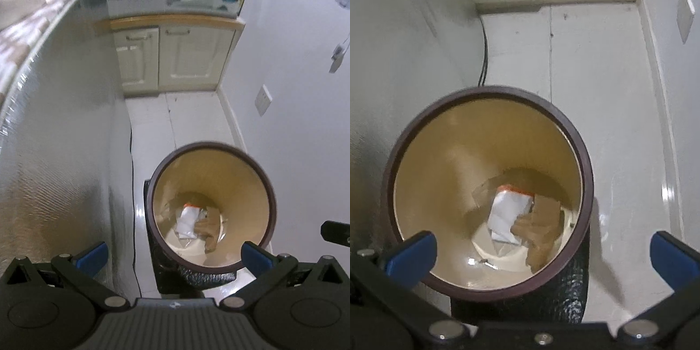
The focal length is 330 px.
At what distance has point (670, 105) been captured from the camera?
2.542ft

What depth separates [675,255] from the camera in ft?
0.35

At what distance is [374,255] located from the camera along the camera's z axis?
0.10 metres

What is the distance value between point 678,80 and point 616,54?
1.018 ft

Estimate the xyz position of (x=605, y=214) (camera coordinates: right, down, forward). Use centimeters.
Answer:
(20.5, 10.2, 82.5)

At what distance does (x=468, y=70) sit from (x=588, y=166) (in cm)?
64.5

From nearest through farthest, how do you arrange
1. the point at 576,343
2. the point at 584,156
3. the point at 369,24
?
the point at 576,343 → the point at 584,156 → the point at 369,24

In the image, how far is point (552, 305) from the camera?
552 millimetres

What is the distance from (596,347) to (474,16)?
101.6 cm

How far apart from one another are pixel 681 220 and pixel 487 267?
466mm

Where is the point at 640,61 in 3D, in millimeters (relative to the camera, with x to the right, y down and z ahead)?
(351, -347, 925)

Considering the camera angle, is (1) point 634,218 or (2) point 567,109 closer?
(1) point 634,218

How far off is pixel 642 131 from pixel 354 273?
2.899ft

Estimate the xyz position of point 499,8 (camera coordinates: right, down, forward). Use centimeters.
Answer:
(-9.6, -57.3, 103.8)

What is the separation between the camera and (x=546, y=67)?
973 millimetres

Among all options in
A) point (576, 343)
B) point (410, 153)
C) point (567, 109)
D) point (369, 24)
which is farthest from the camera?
point (567, 109)

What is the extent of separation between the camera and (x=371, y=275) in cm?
7.8

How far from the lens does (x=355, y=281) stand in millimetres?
77

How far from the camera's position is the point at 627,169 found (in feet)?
2.78

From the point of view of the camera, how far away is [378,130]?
0.50 metres

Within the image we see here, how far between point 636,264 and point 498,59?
74.1cm

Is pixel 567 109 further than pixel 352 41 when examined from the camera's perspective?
Yes

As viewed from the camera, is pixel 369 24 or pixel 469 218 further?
pixel 469 218
